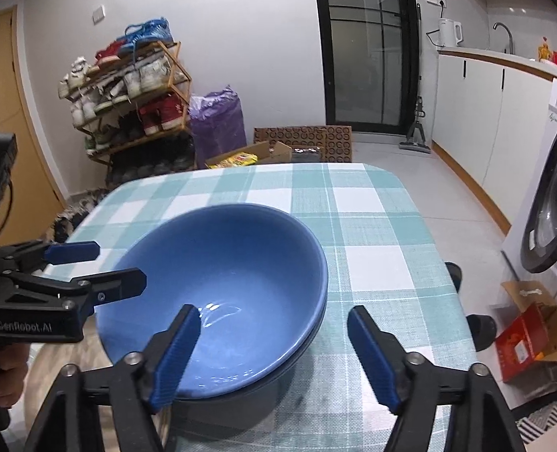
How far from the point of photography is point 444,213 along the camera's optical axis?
1.057m

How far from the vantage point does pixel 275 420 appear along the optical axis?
0.156 metres

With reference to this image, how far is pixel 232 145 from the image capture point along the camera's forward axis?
3.494 feet

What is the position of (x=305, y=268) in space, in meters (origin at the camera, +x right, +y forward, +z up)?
(0.020, 0.181, -0.031)

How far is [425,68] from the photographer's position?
52.27 inches

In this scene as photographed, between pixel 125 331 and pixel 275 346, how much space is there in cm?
11.8

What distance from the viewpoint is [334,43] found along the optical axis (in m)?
1.379

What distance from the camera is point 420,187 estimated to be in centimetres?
126.3

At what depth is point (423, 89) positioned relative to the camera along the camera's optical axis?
4.703 feet

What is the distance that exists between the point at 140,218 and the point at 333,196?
0.357 metres

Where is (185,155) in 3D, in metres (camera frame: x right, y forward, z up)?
(-0.455, 1.127, 0.354)

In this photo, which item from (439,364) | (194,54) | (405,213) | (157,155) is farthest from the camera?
(157,155)

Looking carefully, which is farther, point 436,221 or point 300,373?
point 436,221

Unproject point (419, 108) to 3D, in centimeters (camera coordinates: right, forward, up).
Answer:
(106.4, 149.6, 91.9)

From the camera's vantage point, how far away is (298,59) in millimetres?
975

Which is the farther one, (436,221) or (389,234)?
(436,221)

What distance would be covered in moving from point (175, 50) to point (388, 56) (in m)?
1.438

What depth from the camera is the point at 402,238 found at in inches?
12.32

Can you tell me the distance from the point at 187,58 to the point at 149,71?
27.0cm

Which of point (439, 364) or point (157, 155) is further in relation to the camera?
point (157, 155)

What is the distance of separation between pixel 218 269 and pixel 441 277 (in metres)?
0.262

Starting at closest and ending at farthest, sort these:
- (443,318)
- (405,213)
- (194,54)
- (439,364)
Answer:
(439,364)
(443,318)
(405,213)
(194,54)

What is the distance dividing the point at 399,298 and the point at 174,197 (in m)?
0.431
